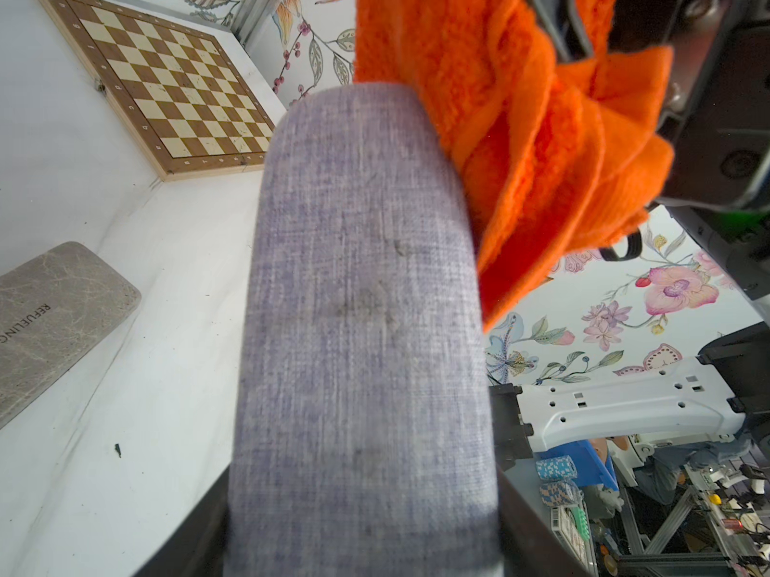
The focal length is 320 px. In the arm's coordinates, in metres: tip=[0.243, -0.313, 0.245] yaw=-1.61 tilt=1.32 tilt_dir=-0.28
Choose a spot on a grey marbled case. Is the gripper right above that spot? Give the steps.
Grey marbled case: at (5, 349)
Going straight down, the gripper lands at: (362, 464)
Error right in the image ≈ -0.115 m
Error up in the image ≈ 0.079 m
Image right, in the arm's axes = (cos(yaw), sin(yaw)) = (cos(-1.61), sin(-1.61)) = (-0.039, -0.999)
Image up, in the arm's axes = (-sin(yaw), cos(yaw)) = (0.999, -0.039)
Move = error right × image right + error up × image up = -0.115 × (-0.039, -0.999) + 0.079 × (0.999, -0.039) = (0.083, 0.112) m
New position = tip + move = (0.243, -0.313) + (0.083, 0.112) = (0.326, -0.201) m
Distance to move = √(0.083² + 0.112²) = 0.139 m
Lined up (within 0.02 m)? 0.139 ≥ 0.02, so no
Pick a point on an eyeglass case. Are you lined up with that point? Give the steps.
Eyeglass case: at (365, 325)
Going straight down, the gripper lands at: (362, 464)
Error right in the image ≈ -0.032 m
Error up in the image ≈ 0.013 m
Image right, in the arm's axes = (cos(yaw), sin(yaw)) = (cos(-1.61), sin(-1.61)) = (-0.039, -0.999)
Image up, in the arm's axes = (-sin(yaw), cos(yaw)) = (0.999, -0.039)
Move = error right × image right + error up × image up = -0.032 × (-0.039, -0.999) + 0.013 × (0.999, -0.039) = (0.014, 0.031) m
New position = tip + move = (0.243, -0.313) + (0.014, 0.031) = (0.257, -0.282) m
Distance to move = √(0.014² + 0.031²) = 0.034 m
Lined up (within 0.02 m)? 0.034 ≥ 0.02, so no
